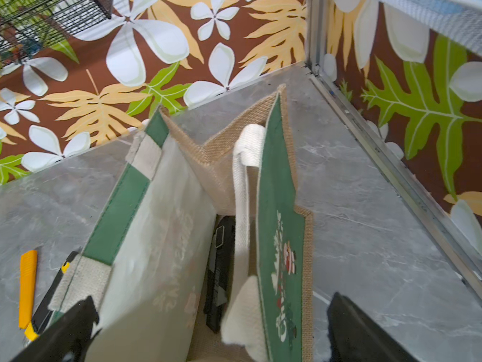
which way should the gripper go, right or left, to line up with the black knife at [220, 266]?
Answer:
right
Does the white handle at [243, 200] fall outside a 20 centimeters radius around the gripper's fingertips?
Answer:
nope
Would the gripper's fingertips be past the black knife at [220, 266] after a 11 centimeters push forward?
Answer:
nope
